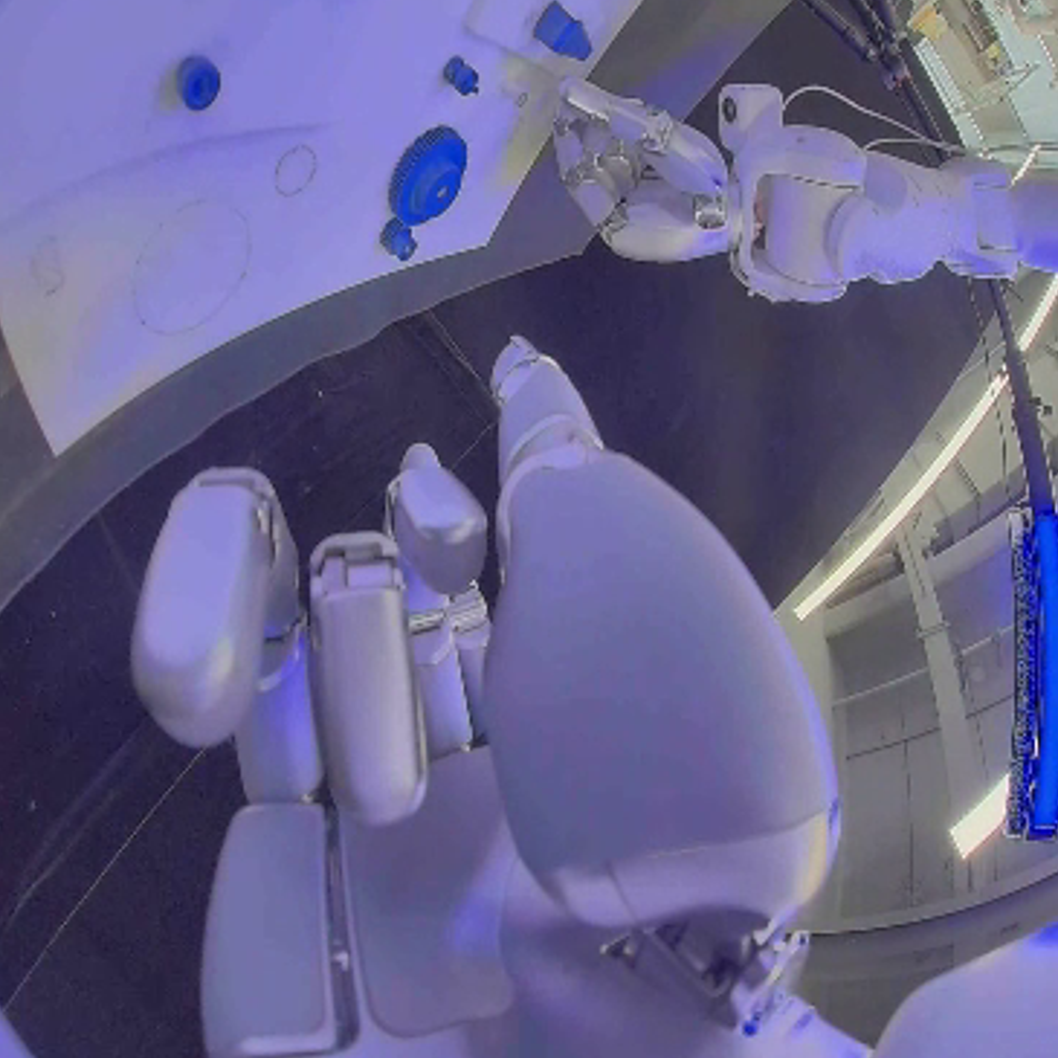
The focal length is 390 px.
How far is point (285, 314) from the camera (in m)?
0.218
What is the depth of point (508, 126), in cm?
25.1
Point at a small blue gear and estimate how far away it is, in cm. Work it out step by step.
Location: (430, 175)
Opposite edges: (406, 221), (452, 130)
Size in the image = √((452 − 406)² + (221 − 130)²) = 102 px
Real size ≈ 5.7 cm
Depth = focal length × real size ÷ size in the image = 390 × 5.7 ÷ 102 = 21.8 cm
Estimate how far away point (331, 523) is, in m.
0.726
